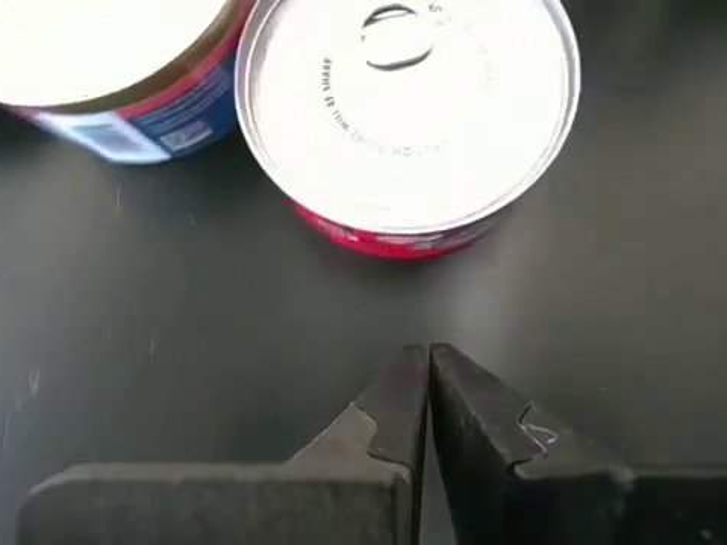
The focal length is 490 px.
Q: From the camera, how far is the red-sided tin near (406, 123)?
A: approximately 106 mm
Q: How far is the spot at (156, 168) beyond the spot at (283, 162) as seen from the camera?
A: approximately 46 mm
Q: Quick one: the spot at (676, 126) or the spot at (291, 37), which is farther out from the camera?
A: the spot at (676, 126)
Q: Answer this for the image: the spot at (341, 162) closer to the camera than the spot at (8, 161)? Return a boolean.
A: true
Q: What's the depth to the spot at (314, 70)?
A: approximately 109 mm
